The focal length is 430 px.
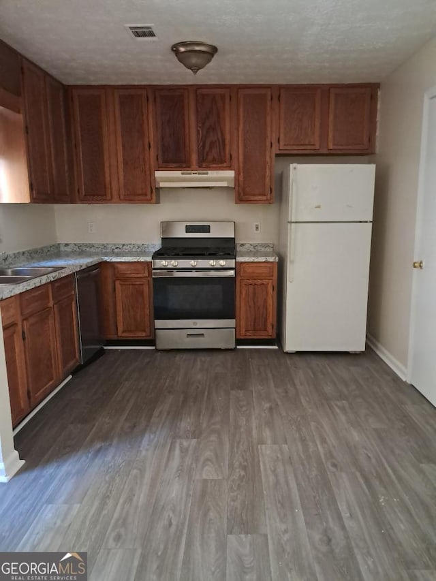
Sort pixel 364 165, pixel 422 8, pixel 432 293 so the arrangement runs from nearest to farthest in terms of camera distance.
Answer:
pixel 422 8 → pixel 432 293 → pixel 364 165

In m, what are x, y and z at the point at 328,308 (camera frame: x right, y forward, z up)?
(0.97, 3.75, -0.16)

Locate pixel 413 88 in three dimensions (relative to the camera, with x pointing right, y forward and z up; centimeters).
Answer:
(141, 309, 147)

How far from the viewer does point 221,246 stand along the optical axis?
4.31m

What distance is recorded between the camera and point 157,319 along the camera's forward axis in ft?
13.0

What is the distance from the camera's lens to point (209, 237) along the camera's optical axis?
4336 millimetres

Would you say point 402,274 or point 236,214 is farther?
point 236,214

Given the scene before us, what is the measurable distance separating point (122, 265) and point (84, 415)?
156cm

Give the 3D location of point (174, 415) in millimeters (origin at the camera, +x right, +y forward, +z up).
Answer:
(-281, 2771, -815)

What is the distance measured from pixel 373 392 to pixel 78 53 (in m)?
3.21

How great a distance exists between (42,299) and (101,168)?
5.49 ft

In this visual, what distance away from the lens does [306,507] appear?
1.90 m

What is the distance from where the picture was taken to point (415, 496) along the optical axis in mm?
1966

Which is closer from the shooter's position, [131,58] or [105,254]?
[131,58]

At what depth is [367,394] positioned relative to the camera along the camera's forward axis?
3037mm

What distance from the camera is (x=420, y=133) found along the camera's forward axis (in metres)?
2.94

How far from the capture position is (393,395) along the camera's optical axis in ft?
9.84

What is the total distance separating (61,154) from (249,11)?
2142 mm

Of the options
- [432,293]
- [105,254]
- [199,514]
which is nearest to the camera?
[199,514]

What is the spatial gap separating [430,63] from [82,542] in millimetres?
3359

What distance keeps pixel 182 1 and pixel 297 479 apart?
2514 millimetres

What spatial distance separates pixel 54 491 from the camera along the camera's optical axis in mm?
2033
